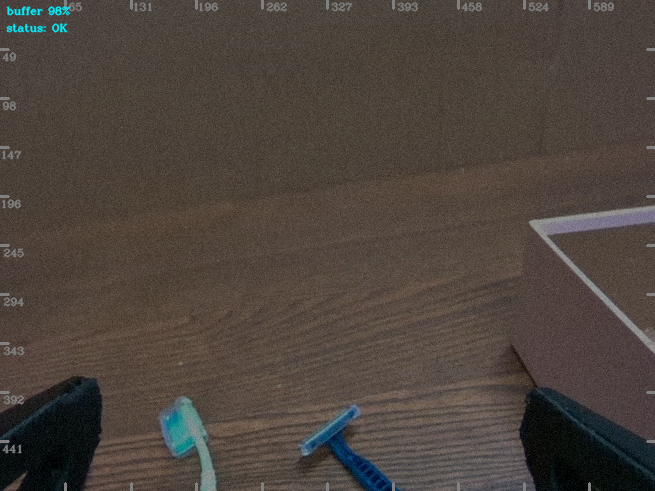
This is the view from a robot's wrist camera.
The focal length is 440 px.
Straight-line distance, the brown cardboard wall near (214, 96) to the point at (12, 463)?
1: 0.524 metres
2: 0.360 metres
1
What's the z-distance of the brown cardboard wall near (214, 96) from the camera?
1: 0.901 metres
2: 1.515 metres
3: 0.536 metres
3
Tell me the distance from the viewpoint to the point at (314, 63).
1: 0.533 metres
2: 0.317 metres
1
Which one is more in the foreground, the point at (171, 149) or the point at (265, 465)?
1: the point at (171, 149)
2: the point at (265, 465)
2
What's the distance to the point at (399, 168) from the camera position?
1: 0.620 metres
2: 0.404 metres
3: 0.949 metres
1
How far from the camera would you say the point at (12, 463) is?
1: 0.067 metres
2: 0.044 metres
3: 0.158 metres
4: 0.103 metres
1
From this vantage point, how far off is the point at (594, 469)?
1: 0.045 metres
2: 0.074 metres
2
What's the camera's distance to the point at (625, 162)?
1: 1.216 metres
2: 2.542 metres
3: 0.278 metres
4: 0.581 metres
4
